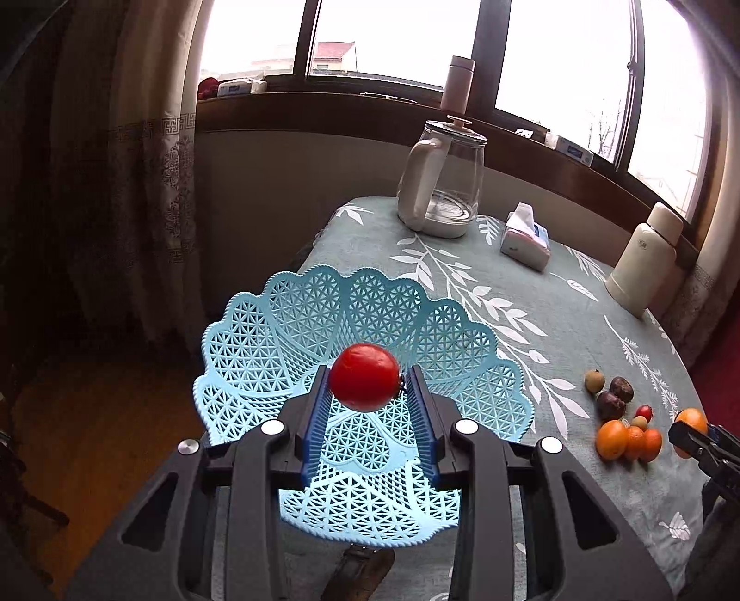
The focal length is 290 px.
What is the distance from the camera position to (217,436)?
0.354 feet

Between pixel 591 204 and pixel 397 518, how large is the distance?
34.57 inches

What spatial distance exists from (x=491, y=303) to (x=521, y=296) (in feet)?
0.223

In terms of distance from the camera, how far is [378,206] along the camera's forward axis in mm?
515

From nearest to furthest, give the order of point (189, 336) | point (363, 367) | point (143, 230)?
point (363, 367), point (143, 230), point (189, 336)

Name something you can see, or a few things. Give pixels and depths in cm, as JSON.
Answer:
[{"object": "basket", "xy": [296, 324], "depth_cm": 22.0}]

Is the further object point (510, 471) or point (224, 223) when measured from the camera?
point (224, 223)

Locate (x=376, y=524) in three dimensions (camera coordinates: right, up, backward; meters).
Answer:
(0.004, -0.108, -0.108)

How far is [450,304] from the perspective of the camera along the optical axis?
0.247m

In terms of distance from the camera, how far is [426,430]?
79 mm

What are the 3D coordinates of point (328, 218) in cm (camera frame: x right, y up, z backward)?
(-10.9, 23.9, -77.4)

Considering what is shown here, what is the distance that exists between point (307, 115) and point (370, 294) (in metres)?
0.617

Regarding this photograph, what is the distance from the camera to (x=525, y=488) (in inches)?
2.38

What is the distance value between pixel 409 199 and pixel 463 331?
0.813ft

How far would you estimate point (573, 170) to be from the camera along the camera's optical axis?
556 millimetres

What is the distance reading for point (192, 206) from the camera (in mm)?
730

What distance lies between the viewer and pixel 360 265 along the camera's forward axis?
34.3 centimetres

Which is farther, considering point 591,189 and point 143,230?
point 143,230
